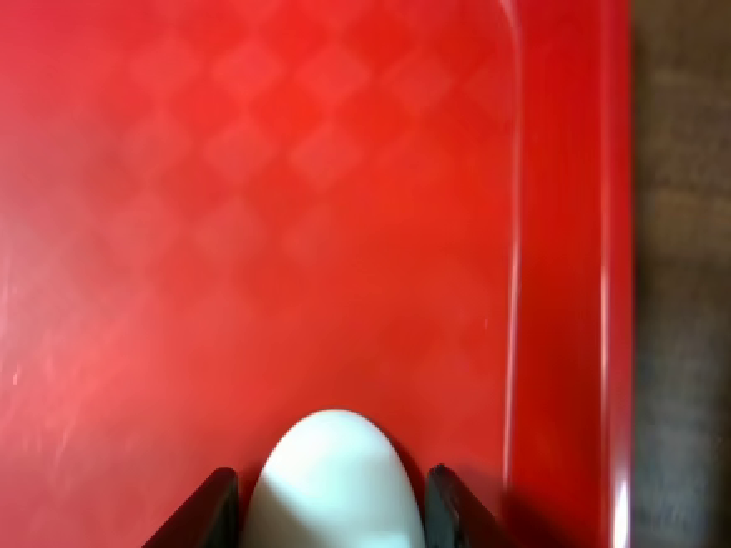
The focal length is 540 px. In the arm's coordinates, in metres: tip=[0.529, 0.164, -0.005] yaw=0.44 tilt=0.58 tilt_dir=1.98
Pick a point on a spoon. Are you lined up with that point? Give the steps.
Spoon: at (334, 497)
Where the gripper would land: (329, 495)
Offset right in the image ≈ 0.001 m
Offset up in the image ≈ 0.000 m
Image right, in the arm's axes = (cos(yaw), sin(yaw)) = (cos(0.44), sin(0.44)) = (0.905, 0.426)
Image up, in the arm's axes = (-sin(yaw), cos(yaw)) = (-0.426, 0.905)
Move = offset right × image right + offset up × image up = 0.001 × (0.905, 0.426) + 0.000 × (-0.426, 0.905) = (0.001, 0.000) m
New position = tip + move = (0.529, 0.164) + (0.001, 0.000) = (0.530, 0.164) m
Distance to move = √(0.001² + 0.000²) = 0.001 m
Lined up (within 0.02 m)? 0.001 < 0.02, so yes
